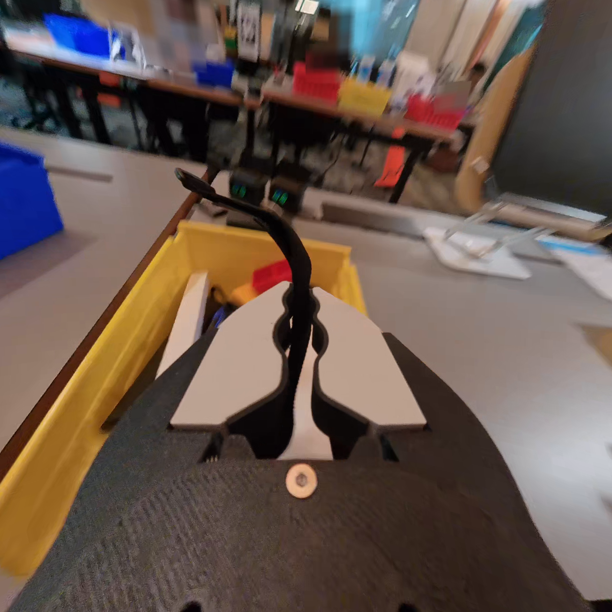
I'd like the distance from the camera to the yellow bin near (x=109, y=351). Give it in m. 0.19 m
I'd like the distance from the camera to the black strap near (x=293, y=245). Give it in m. 0.12 m
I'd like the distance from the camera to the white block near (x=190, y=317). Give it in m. 0.26 m
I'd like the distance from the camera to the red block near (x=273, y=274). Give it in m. 0.33 m
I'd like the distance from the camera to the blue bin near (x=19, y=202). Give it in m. 0.33 m
